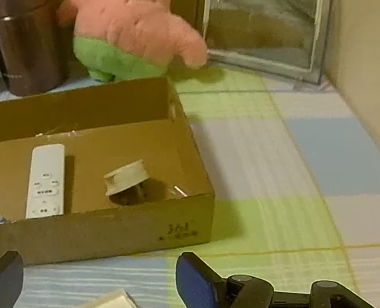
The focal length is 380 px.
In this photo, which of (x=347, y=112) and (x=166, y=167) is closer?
(x=166, y=167)

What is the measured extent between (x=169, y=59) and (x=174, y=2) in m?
0.130

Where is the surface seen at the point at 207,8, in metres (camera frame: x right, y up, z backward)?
(0.036, 0.231, -0.601)

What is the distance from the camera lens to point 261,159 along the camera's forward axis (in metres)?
0.457

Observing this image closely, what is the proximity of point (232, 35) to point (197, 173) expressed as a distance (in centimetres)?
32.0

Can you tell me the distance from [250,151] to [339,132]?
13.5 cm

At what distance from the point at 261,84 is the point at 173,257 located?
0.339 meters

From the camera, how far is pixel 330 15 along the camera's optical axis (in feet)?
1.744

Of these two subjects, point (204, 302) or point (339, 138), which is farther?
point (339, 138)

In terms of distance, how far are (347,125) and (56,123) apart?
390 mm

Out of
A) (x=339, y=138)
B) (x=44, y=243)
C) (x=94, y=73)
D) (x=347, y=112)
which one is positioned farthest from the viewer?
(x=94, y=73)

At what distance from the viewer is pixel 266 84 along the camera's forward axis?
58.8cm

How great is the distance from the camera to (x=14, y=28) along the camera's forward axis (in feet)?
1.662

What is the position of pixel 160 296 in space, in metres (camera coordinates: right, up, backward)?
(-0.022, -0.119, -0.316)

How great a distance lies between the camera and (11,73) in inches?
21.83

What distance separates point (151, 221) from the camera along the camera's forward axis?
32.4 cm

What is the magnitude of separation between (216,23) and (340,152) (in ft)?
0.932

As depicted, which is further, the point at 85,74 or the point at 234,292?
the point at 85,74

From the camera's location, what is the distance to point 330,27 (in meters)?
0.583

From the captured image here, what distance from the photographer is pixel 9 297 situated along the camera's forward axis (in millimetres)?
103

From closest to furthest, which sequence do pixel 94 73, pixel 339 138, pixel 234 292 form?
pixel 234 292 < pixel 339 138 < pixel 94 73

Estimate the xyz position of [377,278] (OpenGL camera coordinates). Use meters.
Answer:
(0.183, -0.112, -0.328)

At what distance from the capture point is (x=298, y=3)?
545 mm
